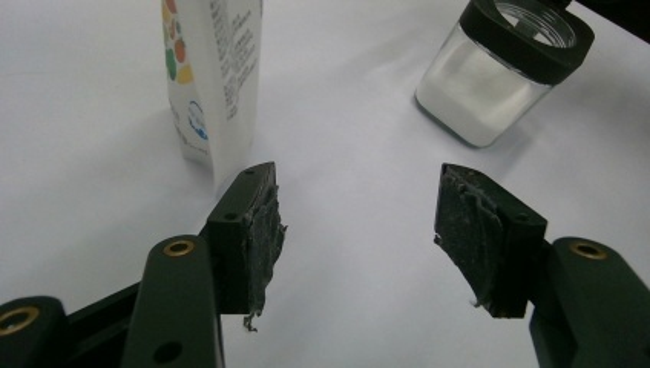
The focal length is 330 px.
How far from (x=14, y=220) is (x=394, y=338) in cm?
18.2

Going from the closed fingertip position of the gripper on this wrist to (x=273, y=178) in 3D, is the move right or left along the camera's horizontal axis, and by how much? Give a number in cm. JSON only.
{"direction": "left", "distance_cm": 2.5}

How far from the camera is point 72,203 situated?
15.7cm

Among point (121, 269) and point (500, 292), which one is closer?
point (500, 292)

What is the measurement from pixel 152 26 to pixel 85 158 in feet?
0.385

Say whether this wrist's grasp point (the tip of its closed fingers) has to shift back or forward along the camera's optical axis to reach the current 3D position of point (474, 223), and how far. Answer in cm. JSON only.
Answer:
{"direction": "back", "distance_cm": 2.7}

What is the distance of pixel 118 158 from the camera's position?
17.5 cm

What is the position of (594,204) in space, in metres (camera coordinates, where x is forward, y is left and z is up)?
(0.247, -0.201, -0.015)

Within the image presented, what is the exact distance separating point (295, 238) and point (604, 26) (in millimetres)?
519

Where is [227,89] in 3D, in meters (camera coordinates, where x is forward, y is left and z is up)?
(0.131, 0.038, 0.037)

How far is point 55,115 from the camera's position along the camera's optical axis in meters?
0.180

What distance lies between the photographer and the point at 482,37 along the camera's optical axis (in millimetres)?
193

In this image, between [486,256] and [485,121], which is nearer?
[486,256]

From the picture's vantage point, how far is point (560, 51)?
7.27 inches

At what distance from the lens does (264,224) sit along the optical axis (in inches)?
3.42

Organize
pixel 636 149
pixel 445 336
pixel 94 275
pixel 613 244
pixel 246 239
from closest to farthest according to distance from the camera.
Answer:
pixel 246 239 < pixel 94 275 < pixel 445 336 < pixel 613 244 < pixel 636 149

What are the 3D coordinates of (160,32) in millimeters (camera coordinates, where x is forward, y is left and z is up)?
(233, 116, 107)

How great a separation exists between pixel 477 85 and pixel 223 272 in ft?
0.667

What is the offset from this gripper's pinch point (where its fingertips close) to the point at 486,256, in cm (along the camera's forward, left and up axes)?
(-3.3, -2.9, -1.5)

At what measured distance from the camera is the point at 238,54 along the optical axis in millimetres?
137

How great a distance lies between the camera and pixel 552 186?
0.247 metres

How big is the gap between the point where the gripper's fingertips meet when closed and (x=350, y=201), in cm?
8.5

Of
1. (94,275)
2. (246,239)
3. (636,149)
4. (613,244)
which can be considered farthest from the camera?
(636,149)

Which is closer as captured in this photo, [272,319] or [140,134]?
[272,319]

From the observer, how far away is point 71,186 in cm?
16.2

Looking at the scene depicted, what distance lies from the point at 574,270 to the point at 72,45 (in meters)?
0.273

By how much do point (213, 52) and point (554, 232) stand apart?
0.768ft
